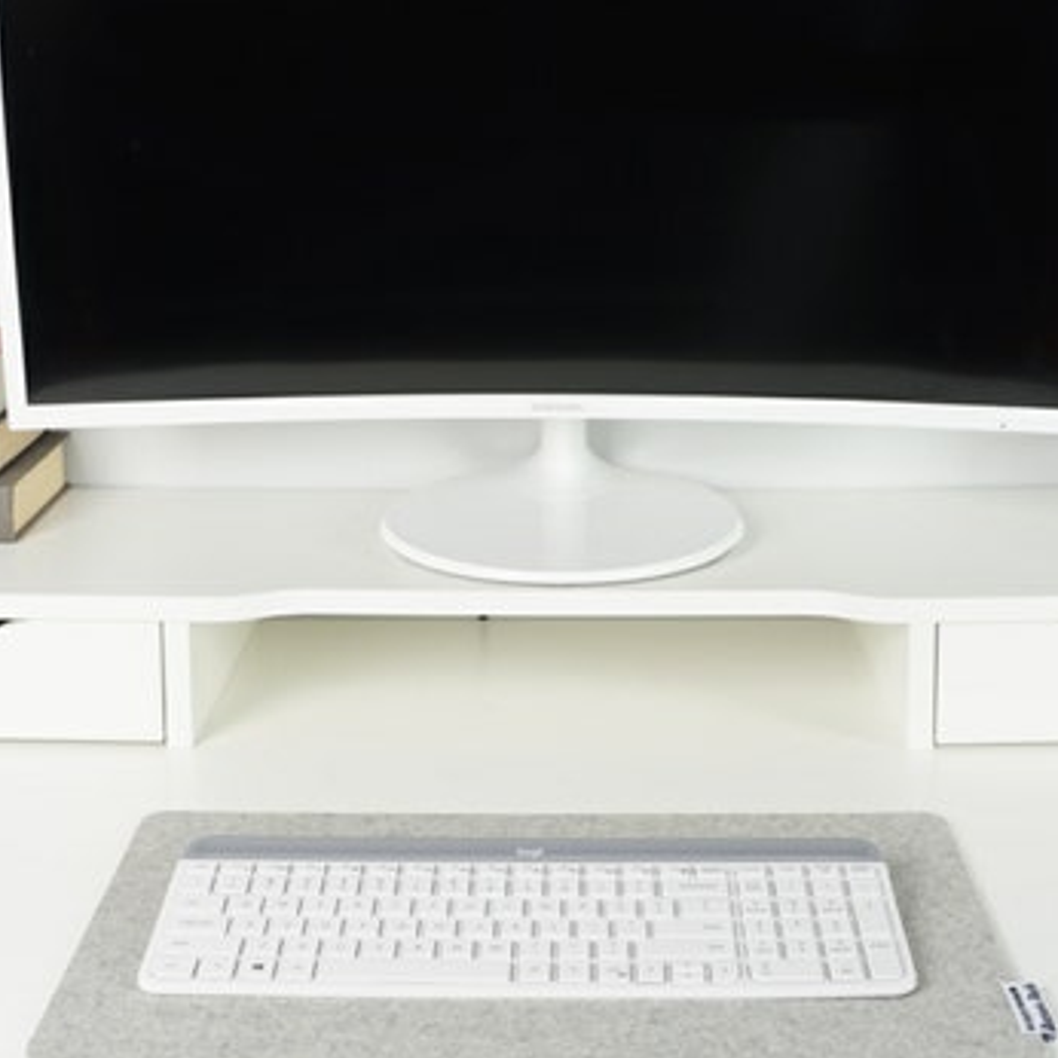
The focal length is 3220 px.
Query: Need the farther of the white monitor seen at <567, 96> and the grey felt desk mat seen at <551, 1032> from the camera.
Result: the white monitor
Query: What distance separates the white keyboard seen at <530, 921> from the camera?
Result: 1.66m
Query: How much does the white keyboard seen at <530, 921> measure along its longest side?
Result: 0.38m
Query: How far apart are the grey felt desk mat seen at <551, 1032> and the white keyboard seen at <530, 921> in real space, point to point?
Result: 0.09m
